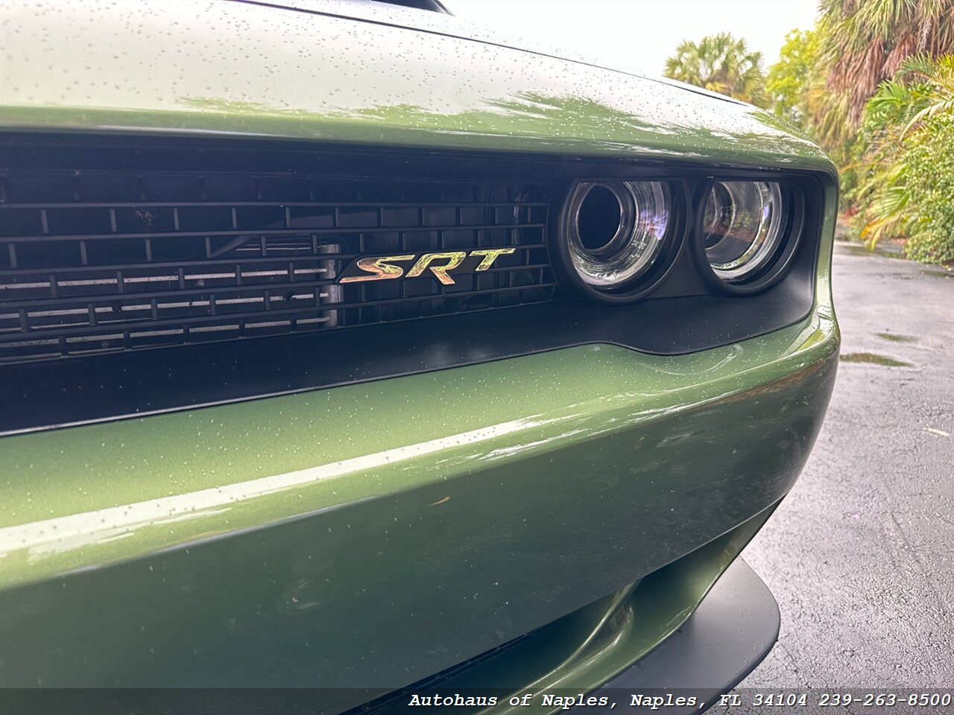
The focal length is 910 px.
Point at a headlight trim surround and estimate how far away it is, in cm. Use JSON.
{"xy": [660, 258], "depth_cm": 110.9}
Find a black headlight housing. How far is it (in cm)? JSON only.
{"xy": [680, 234], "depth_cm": 109.2}
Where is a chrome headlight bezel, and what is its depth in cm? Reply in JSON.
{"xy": [623, 238], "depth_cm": 111.9}
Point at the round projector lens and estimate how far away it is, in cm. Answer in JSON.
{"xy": [616, 231], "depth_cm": 112.1}
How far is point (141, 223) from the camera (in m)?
0.82
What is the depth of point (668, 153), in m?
0.96
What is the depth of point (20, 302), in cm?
78.3
